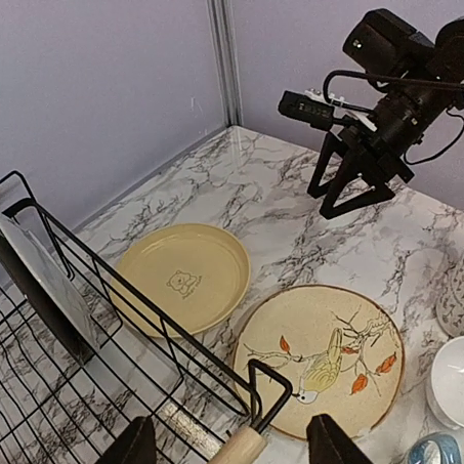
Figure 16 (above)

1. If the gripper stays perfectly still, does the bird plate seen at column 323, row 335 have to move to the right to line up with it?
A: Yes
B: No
B
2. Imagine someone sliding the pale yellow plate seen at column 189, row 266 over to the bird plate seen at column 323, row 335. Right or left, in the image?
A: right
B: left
A
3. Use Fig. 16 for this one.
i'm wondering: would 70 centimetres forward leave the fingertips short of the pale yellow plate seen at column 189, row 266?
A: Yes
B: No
B
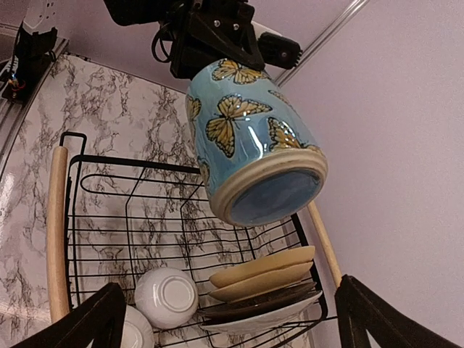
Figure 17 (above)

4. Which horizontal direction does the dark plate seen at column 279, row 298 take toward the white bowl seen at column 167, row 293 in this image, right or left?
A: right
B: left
B
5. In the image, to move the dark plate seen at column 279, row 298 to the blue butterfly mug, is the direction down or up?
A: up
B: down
A
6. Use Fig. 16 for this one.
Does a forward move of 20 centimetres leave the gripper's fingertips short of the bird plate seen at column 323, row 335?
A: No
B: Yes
B
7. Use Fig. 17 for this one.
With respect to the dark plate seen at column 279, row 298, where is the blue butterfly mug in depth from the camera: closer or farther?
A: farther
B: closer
B
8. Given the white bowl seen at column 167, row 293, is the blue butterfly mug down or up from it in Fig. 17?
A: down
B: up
B
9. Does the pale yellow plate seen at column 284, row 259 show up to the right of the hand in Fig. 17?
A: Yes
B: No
A
